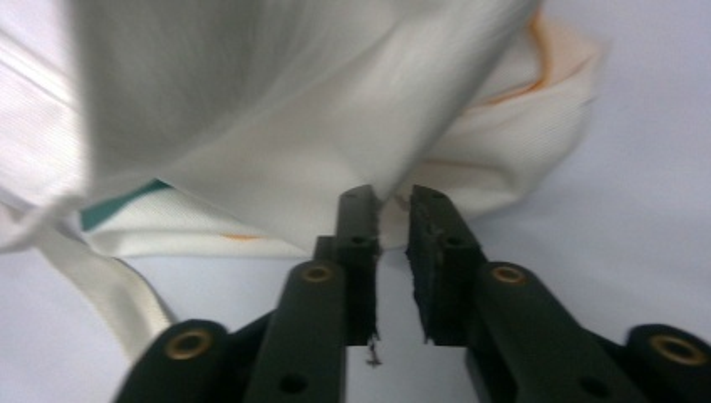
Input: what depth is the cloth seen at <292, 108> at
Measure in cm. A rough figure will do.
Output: The camera sees the cloth seen at <292, 108> at a depth of 14 centimeters.
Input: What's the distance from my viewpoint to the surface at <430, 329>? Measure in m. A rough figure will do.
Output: The camera sees the surface at <430, 329> at a depth of 0.08 meters.
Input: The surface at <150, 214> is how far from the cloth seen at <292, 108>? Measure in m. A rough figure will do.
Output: Straight-line distance, the cloth seen at <292, 108> to the surface at <150, 214>: 0.08 meters.
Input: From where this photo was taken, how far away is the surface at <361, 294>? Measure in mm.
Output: The surface at <361, 294> sits 76 millimeters from the camera.
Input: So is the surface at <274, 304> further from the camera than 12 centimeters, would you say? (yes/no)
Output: yes
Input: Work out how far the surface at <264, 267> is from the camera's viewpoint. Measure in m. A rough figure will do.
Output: The z-distance from the camera to the surface at <264, 267> is 0.16 meters.
